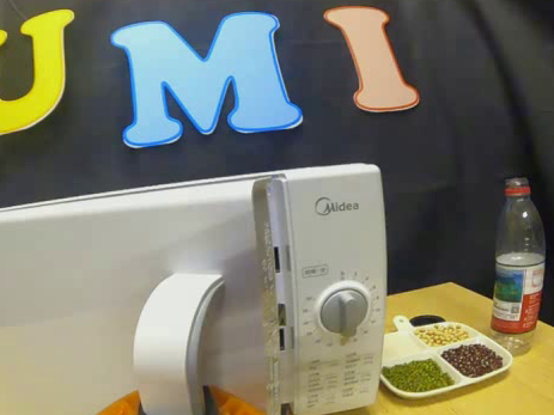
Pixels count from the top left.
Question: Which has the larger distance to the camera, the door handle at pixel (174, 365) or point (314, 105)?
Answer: Point (314, 105), I'd say.

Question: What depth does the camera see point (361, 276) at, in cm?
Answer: Point (361, 276) sits about 27.9 cm away.

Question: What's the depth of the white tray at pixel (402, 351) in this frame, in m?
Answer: Roughly 0.396 m from the viewpoint.

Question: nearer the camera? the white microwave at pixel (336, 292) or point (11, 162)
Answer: The white microwave at pixel (336, 292), by the look of it.

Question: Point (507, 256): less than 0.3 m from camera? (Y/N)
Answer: N

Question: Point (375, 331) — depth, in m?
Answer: The camera is 0.288 m from point (375, 331).

